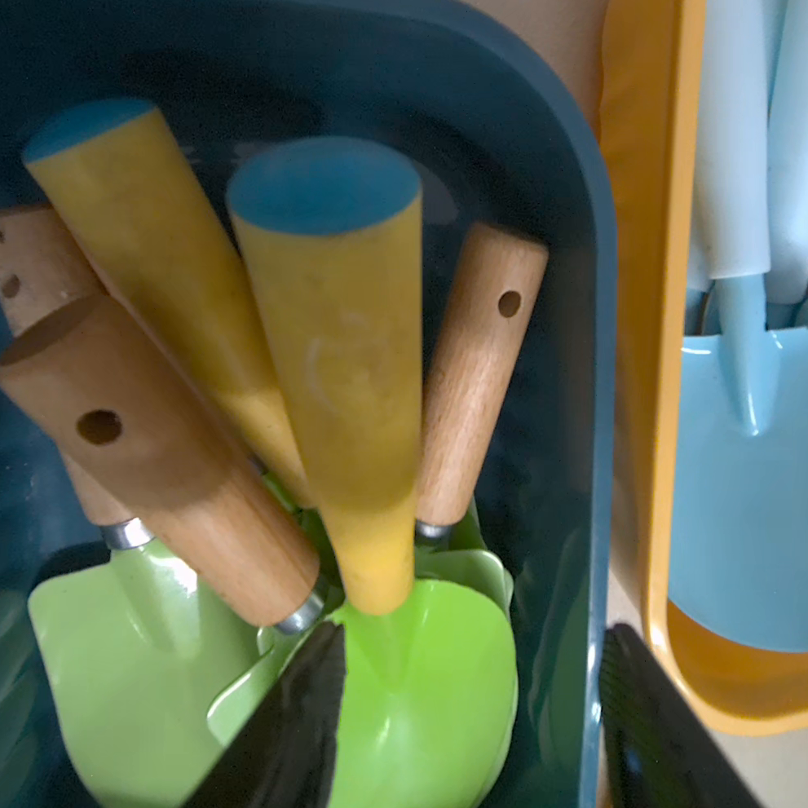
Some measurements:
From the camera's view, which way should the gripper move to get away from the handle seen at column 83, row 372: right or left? right
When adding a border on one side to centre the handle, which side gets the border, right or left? left
